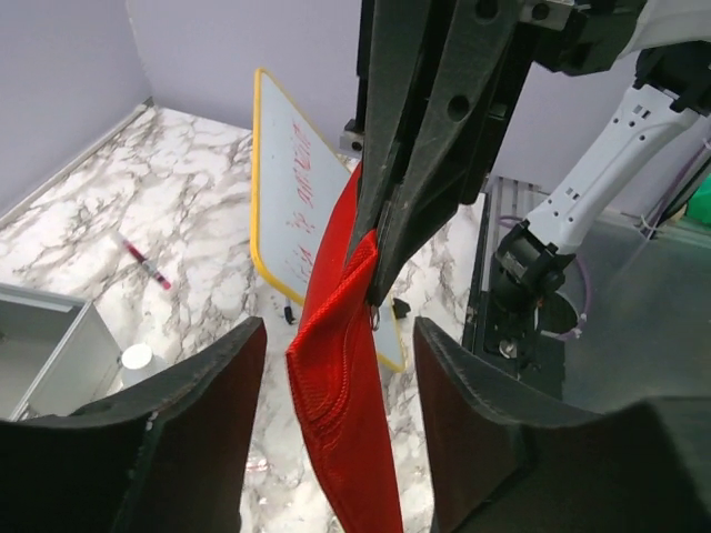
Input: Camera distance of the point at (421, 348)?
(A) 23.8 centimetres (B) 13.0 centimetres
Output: (B) 13.0 centimetres
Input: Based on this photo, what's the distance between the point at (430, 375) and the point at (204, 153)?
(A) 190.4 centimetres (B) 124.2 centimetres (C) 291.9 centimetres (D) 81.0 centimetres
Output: (D) 81.0 centimetres
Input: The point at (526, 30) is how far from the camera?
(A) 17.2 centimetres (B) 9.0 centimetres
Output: (A) 17.2 centimetres
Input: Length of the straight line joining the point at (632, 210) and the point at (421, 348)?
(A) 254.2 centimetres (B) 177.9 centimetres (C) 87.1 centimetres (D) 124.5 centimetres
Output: (C) 87.1 centimetres
